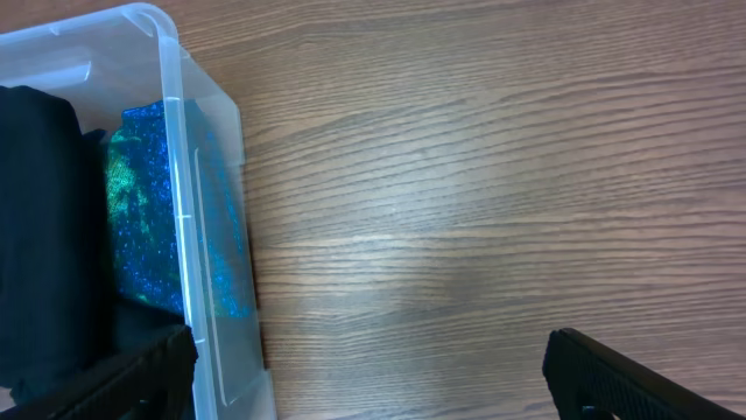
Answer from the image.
Q: Before approaching the container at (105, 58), how far must I move horizontally and vertically to be lined up?
A: 21.3cm left and 5.6cm up
Q: Along the gripper's pointing direction, would the container lie beyond a 12cm advance?
A: Yep
